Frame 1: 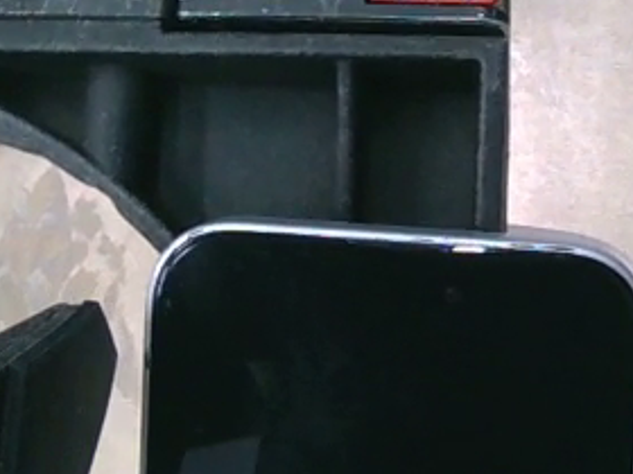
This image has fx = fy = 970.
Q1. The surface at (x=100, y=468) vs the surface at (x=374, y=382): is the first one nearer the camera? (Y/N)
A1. N

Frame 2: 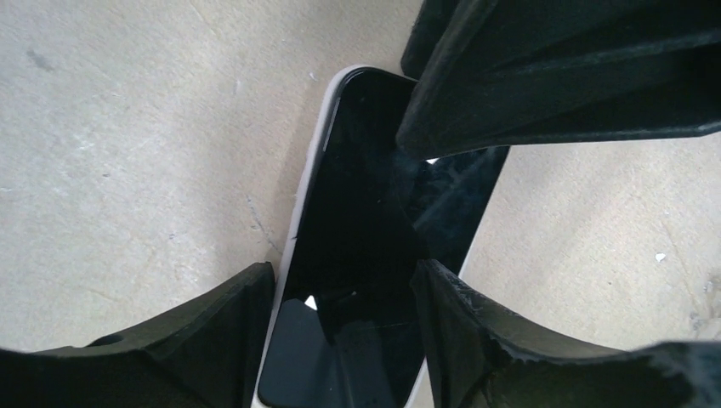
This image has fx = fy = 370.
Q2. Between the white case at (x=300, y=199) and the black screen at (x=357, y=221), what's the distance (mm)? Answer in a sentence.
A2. They're about 25 mm apart.

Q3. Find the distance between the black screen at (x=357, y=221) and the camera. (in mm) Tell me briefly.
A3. About 142 mm.

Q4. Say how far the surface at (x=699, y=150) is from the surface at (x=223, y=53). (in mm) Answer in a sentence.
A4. It comes to 230 mm.

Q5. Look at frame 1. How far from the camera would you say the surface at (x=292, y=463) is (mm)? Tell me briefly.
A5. Roughly 137 mm.

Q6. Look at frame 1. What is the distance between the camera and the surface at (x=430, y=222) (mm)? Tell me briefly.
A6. Roughly 149 mm.

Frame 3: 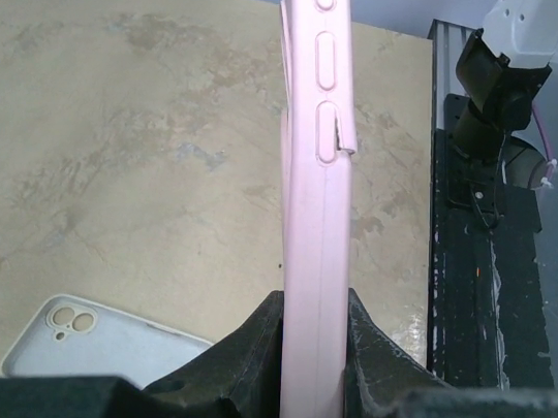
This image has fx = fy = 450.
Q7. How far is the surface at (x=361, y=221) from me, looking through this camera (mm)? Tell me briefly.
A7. About 467 mm from the camera.

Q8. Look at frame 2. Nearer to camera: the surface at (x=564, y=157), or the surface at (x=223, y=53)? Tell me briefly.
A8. Should be the surface at (x=223, y=53).

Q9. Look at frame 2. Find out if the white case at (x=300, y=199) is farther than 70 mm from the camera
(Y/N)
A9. Y

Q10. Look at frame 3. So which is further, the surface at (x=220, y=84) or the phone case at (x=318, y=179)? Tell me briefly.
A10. The surface at (x=220, y=84), by depth.

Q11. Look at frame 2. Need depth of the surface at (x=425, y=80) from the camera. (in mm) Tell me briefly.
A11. Close to 97 mm.

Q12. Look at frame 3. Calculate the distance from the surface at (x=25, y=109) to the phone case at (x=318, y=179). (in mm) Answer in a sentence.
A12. I get 545 mm.

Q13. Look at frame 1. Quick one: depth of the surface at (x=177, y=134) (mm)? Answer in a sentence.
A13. It's about 159 mm away.

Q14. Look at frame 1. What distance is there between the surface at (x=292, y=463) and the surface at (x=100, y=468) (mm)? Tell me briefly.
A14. 276 mm or so.

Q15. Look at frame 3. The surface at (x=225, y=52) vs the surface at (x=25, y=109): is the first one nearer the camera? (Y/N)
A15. N

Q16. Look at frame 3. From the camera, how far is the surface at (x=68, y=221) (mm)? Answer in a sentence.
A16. The depth is 447 mm.

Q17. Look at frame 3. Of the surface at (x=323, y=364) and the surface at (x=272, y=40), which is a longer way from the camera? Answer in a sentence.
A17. The surface at (x=272, y=40) is further.

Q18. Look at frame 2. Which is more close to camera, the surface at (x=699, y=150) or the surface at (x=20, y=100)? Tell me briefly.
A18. The surface at (x=20, y=100).

